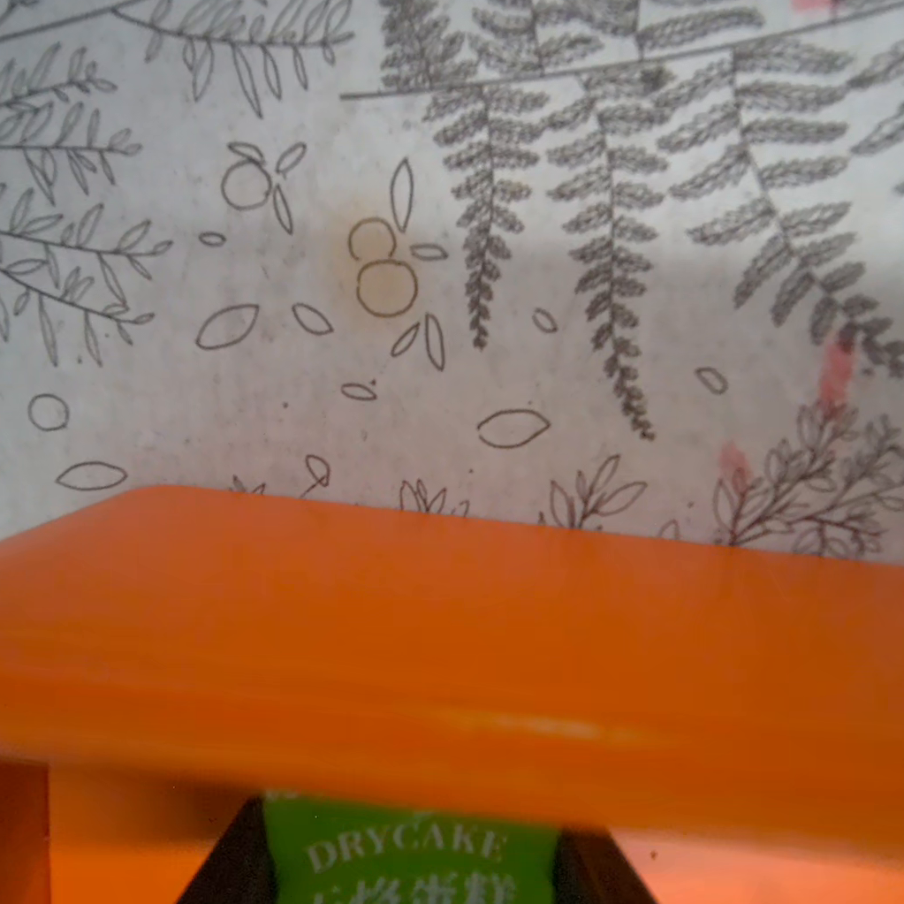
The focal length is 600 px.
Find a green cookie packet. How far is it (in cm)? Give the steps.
Pixel: (384, 877)
Edges: (277, 900), (552, 900)
Span in the image = 552 - 277 = 275 px
Physical span ≈ 3.3 cm
Distance from the camera = focal length × physical span / span in the image = 600 × 3.3 / 275 = 7.2 cm
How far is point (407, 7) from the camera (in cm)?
8.1
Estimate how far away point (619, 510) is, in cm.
9.1
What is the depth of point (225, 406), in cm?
9.2
